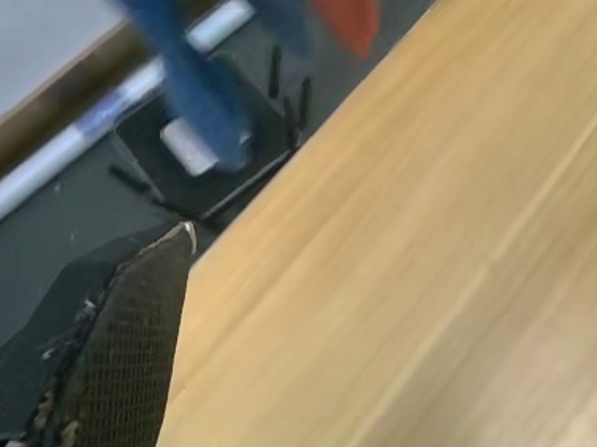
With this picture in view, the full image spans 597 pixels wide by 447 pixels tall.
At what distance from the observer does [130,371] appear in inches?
3.04

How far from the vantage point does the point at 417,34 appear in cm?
31.2

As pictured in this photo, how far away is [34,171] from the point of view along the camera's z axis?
0.99m

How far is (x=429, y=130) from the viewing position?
29.0cm

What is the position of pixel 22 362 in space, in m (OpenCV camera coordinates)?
(-0.028, 0.014, 0.067)

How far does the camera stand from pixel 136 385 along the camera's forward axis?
0.262 feet

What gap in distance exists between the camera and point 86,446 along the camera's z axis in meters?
0.07

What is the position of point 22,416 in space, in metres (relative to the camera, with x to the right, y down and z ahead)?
(-0.025, 0.018, 0.061)

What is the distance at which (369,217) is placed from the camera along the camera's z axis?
28.0 centimetres

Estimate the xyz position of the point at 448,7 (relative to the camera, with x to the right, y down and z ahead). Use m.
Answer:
(0.079, -0.114, 0.315)

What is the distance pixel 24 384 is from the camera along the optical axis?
63 mm

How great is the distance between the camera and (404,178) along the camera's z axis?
283 mm
